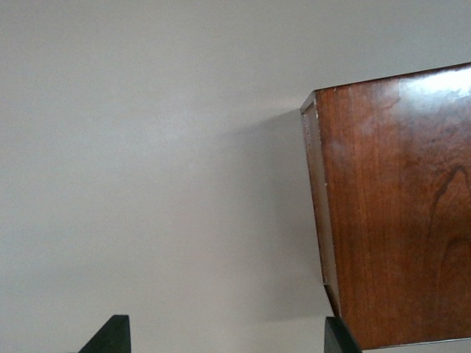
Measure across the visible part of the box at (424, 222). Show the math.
Real span ≈ 33.6 cm
Edge pixels: (408, 74), (438, 339)
Apparent span = √((438 − 408)² + (339 − 74)²) = 267 px
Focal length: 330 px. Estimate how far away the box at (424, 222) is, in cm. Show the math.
Distance = focal length × real span / apparent span = 330 × 33.6 / 267 = 41.5 cm
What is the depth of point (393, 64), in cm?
56.7
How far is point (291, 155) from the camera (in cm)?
60.9
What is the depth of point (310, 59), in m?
0.575
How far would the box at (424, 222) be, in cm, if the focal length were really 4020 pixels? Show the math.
Distance = focal length × real span / apparent span = 4020 × 33.6 / 267 = 505.9 cm
